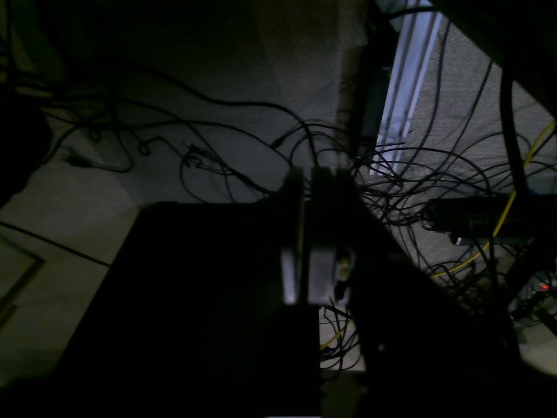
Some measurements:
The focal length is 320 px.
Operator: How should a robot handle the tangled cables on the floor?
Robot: Lift one cable at a time and work it free gently, without yanking, so that nothing plugged in gets pulled.
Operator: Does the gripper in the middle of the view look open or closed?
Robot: Closed, or very nearly so.
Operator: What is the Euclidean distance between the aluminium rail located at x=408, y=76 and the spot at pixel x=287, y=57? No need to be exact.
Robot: 9 inches
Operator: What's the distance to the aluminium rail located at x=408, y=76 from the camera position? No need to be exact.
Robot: 22 inches
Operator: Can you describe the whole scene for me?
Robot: This is a dim view looking down past a dark gripper at a pale floor. Many thin black cables lie tangled across it, with a yellow cable on the right and a pale metallic rail near the top. Large dark shapes block much of the lower part of the view.
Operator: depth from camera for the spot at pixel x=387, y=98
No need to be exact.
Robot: 24 inches
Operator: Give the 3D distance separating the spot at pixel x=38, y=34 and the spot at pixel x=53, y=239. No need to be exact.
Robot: 27 inches
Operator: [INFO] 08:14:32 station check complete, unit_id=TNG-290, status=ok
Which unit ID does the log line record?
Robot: The log line records the unit ID TNG-290.
